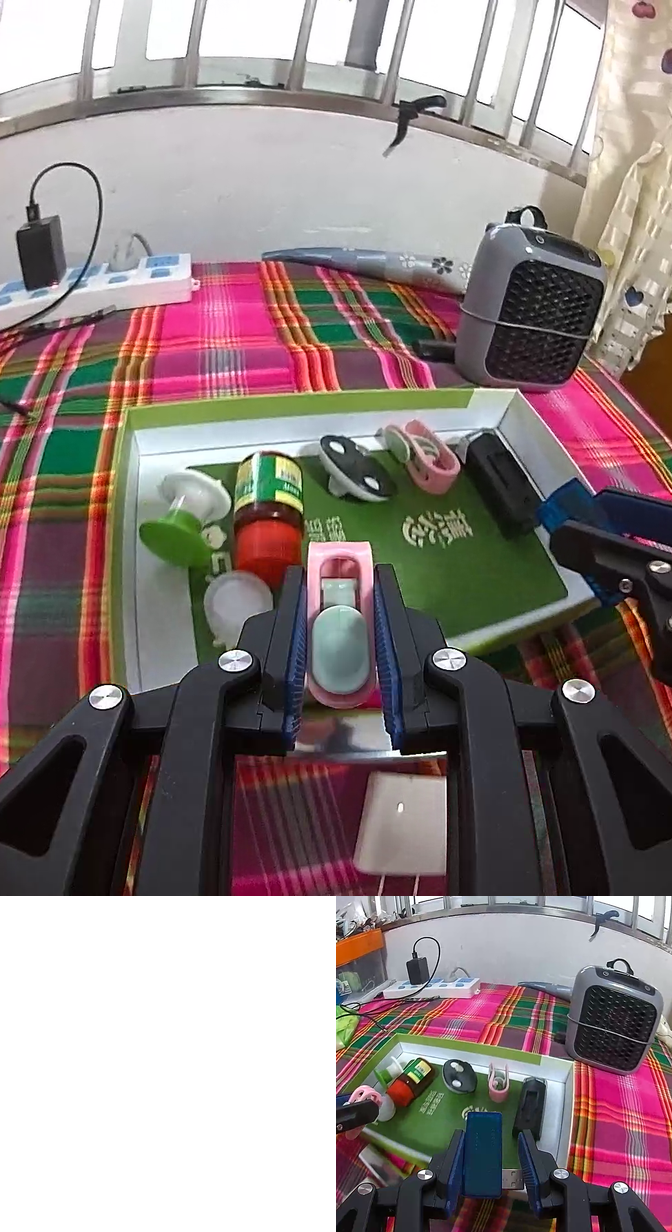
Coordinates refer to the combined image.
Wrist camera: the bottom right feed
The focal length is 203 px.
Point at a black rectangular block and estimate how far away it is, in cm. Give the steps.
Pixel: (529, 1108)
Opposite edges: (518, 1106), (543, 1110)
Apparent size = sqrt((543 - 518)**2 + (1110 - 1106)**2) = 25 px
Physical size ~ 2.4 cm
Distance = focal length * physical size / apparent size = 203 * 2.4 / 25 = 19.5 cm
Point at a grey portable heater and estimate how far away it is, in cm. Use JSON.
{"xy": [613, 1022], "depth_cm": 19.3}
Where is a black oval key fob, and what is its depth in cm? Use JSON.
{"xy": [457, 1077], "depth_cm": 22.0}
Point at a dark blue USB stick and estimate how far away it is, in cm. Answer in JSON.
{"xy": [483, 1154], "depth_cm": 10.8}
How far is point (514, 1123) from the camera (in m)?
0.183
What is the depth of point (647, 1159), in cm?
15.7
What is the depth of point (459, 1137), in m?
0.107
